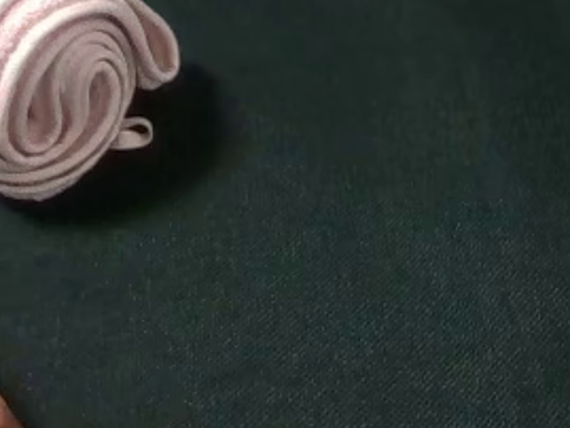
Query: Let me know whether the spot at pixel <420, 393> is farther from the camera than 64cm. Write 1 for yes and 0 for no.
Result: 0
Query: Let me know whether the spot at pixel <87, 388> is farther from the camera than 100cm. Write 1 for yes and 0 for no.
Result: 0
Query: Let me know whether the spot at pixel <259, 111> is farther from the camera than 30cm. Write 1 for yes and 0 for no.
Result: 1
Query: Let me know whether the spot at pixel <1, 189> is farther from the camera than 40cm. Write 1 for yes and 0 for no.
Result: 1
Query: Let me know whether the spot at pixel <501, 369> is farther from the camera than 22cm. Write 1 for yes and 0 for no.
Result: 1
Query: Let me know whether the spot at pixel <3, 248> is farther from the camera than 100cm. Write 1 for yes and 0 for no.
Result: 0
